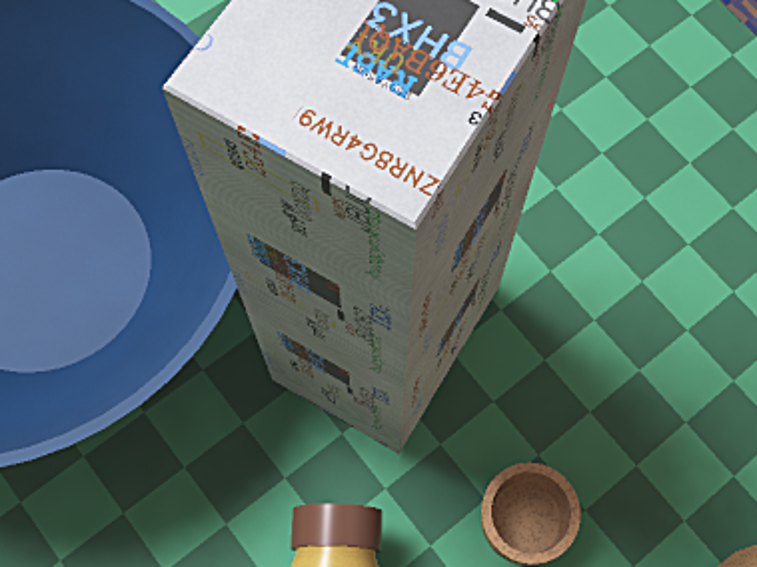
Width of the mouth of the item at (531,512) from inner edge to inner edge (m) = 0.03
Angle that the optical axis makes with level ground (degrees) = 70
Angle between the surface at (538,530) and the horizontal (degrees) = 0
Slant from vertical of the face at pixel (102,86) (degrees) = 35
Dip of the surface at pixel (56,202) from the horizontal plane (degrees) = 0
